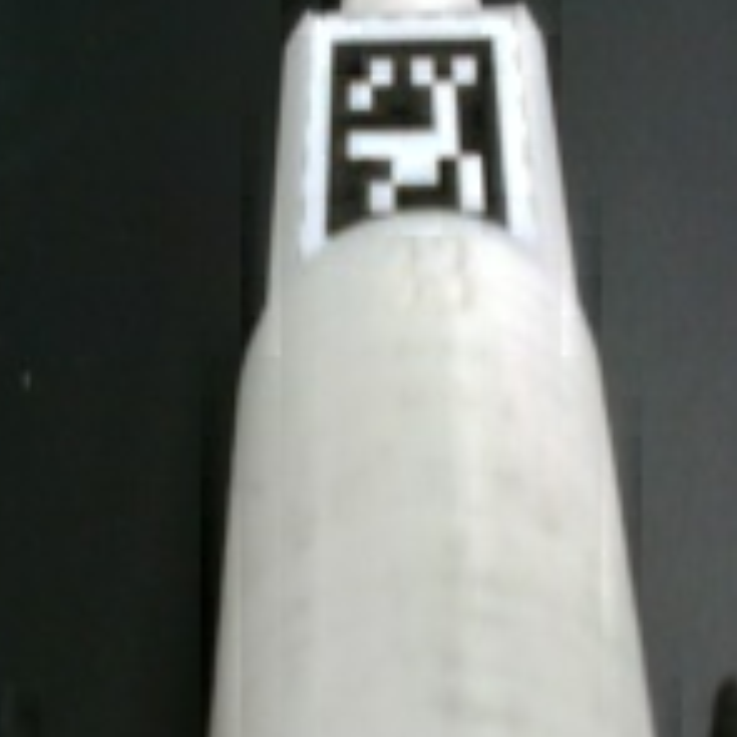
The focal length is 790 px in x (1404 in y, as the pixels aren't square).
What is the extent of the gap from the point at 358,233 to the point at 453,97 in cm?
1.8

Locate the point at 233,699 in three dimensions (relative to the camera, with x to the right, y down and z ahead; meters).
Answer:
(-0.012, 0.016, 0.067)

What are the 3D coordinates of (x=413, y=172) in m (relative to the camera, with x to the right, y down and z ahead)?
(0.005, -0.012, 0.084)

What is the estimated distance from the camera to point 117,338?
12.5 centimetres

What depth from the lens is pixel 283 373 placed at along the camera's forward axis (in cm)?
7.7

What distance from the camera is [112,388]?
0.122m

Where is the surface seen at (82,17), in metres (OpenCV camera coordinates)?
(-0.053, -0.037, 0.146)

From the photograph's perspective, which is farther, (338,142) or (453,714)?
(338,142)

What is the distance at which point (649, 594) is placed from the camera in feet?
0.367

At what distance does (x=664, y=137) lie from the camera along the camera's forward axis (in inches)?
5.33

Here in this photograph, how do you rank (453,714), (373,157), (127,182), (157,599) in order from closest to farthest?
(453,714) < (373,157) < (157,599) < (127,182)

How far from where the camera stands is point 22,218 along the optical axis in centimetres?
13.2

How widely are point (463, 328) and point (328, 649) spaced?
21 mm

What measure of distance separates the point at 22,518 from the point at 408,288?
0.071 m

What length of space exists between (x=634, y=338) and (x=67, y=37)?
0.103m

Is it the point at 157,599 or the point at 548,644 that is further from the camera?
the point at 157,599

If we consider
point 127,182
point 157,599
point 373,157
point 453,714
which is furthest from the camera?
point 127,182

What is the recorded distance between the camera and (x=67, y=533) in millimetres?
115

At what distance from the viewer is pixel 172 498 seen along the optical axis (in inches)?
4.59

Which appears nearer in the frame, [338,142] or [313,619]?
[313,619]

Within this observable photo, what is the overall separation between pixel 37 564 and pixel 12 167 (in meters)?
0.044

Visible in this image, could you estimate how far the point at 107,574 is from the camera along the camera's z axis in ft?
0.371

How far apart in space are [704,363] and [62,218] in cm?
10.4
